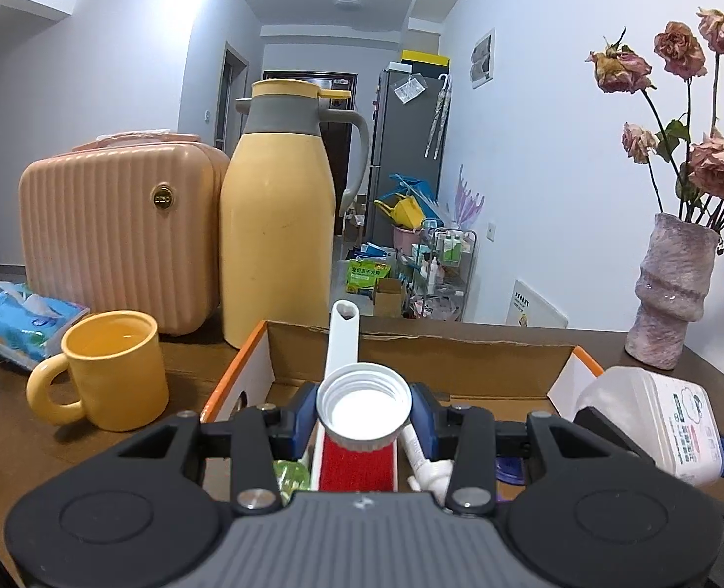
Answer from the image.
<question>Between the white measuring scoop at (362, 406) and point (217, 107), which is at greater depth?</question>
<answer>point (217, 107)</answer>
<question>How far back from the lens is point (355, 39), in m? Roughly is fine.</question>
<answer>about 3.7 m</answer>
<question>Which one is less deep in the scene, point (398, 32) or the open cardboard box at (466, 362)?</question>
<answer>the open cardboard box at (466, 362)</answer>
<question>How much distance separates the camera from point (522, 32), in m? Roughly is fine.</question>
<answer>about 1.3 m</answer>
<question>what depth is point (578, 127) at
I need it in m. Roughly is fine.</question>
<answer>about 1.0 m</answer>
